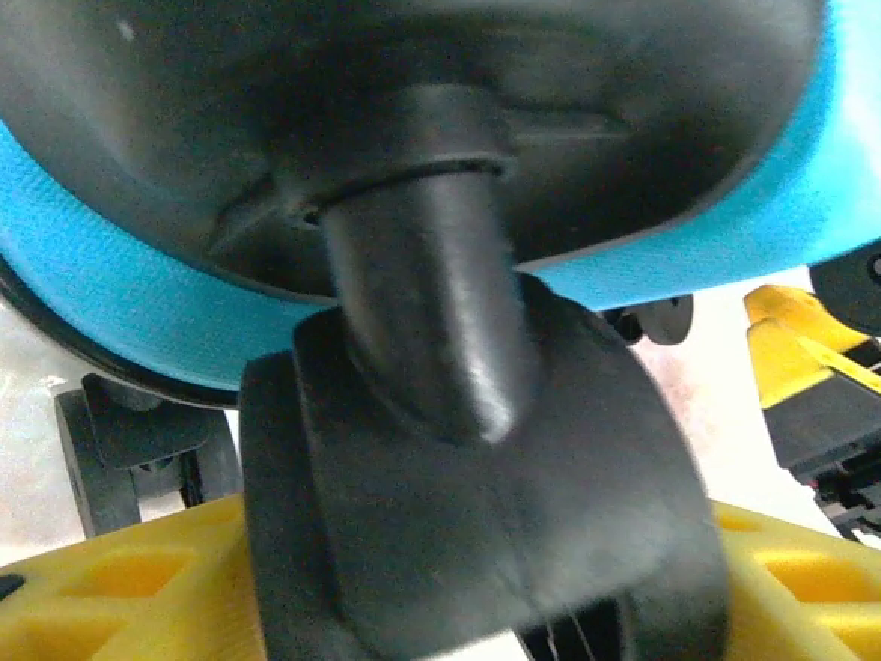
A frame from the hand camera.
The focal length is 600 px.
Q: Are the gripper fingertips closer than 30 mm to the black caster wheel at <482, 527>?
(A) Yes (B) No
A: (B)
